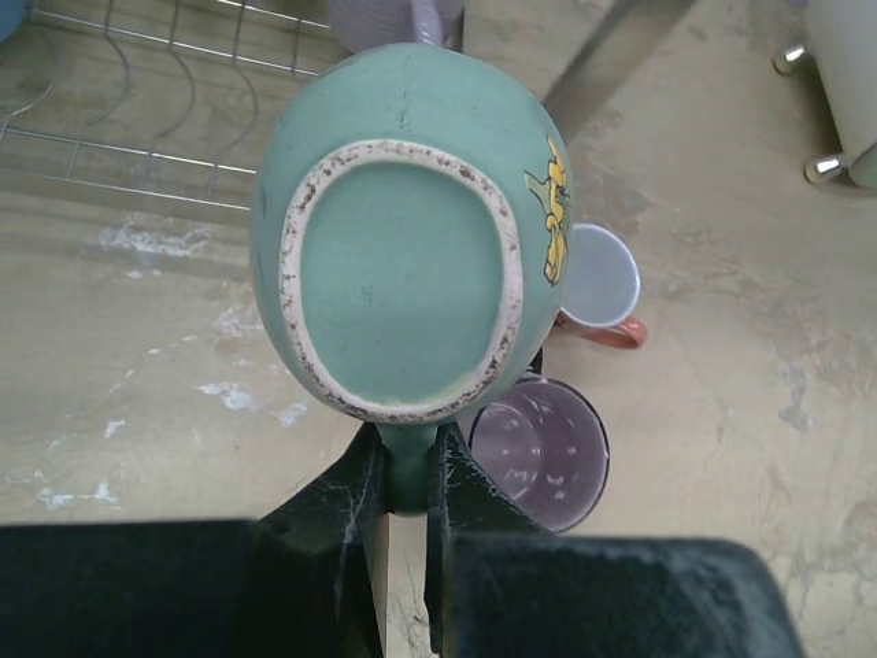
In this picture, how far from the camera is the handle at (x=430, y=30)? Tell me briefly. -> 30.5 centimetres, roughly.
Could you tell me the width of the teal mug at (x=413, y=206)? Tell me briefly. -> 6.5 centimetres or so.
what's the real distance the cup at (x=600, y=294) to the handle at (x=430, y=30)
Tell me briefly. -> Best guess: 19.2 centimetres.
